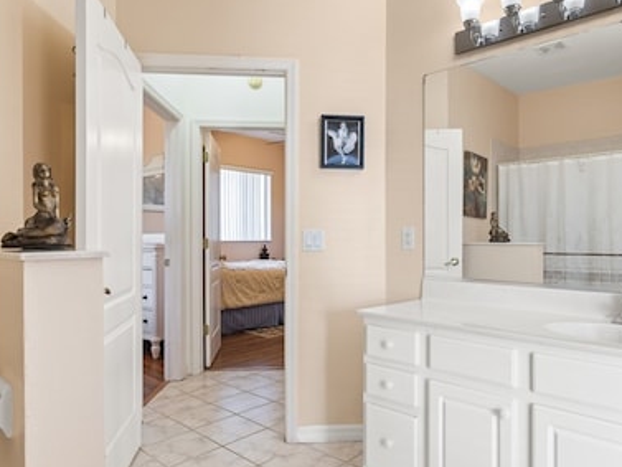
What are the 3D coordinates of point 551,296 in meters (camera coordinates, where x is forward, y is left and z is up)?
(1.75, -1.01, -0.26)

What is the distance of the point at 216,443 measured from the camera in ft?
7.86

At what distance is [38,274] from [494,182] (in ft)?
5.72

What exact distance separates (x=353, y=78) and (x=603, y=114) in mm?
1238

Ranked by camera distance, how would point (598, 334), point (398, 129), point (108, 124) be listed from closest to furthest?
point (598, 334) < point (108, 124) < point (398, 129)

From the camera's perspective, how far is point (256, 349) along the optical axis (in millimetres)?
4412

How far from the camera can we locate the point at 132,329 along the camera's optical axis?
2.25 metres

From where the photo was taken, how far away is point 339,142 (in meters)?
2.38

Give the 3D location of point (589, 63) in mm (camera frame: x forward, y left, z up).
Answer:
(1693, -1109, 670)

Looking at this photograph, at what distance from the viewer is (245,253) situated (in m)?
6.84

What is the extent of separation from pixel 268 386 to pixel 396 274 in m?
1.54

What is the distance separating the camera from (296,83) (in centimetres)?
240

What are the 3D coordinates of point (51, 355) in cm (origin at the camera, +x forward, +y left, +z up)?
(107, 60, -29)

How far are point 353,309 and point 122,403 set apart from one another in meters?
1.22

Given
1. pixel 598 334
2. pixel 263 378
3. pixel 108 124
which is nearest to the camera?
pixel 598 334

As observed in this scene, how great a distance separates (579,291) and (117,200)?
2.00 m

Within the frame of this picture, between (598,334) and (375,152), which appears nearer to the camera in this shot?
(598,334)

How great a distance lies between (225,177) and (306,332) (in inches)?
183

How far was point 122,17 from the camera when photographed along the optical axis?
2.44 metres

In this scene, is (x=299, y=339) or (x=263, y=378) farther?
(x=263, y=378)

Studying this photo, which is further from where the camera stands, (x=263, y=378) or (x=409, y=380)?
(x=263, y=378)

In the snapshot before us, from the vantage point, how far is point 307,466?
2115 mm

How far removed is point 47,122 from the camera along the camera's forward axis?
1910 mm
